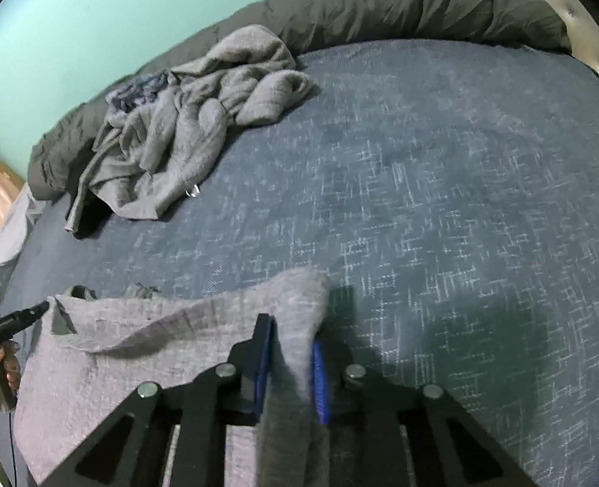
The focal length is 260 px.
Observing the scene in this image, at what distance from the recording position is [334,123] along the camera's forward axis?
24.3cm

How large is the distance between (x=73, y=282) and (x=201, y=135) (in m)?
0.29

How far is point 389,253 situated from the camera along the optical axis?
5.74 inches

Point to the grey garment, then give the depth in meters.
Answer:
[144, 346], 0.141 meters

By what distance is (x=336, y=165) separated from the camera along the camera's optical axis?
20.4cm

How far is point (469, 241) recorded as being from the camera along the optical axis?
131 mm

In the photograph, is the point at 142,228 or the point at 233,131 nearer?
the point at 142,228

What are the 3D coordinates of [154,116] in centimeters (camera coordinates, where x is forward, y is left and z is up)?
(27.3, 19.3, 17.6)

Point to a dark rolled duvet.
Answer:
(372, 9)

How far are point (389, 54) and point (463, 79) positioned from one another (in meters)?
0.14

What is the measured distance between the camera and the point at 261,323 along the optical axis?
0.351ft

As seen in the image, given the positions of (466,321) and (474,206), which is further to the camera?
(474,206)

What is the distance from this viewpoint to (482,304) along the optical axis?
109mm

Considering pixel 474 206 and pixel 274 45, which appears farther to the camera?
pixel 274 45

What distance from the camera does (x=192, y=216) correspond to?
234mm

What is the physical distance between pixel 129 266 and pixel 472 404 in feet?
1.00

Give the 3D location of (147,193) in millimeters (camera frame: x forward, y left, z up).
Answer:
(289, 200, 69)

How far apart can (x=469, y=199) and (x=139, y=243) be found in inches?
12.31

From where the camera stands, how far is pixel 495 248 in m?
0.12
